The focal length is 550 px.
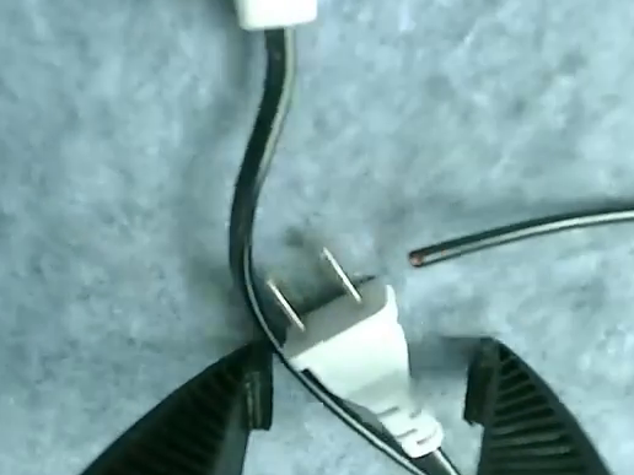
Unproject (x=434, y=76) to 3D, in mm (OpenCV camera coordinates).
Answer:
(21, -29, 99)

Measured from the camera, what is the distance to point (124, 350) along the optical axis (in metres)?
0.124

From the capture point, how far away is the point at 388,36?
96 mm

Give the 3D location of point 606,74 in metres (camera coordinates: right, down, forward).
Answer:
(0.051, -0.029, 0.099)

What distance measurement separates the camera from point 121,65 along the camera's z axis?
98mm

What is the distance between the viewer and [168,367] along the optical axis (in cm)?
12.8

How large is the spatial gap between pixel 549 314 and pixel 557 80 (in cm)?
5.2

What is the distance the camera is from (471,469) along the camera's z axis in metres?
0.144

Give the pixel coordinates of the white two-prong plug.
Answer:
(356, 345)

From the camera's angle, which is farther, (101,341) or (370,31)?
(101,341)

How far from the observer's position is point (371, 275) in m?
0.119

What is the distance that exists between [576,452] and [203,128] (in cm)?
8.4

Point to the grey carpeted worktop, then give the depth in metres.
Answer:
(57,172), 0.106 metres

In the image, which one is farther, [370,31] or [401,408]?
[401,408]

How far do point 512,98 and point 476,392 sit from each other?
0.058 meters

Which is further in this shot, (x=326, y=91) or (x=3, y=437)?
(x=3, y=437)

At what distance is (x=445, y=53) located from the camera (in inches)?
3.83

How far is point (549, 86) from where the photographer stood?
10.1 centimetres

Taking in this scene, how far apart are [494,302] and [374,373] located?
31mm
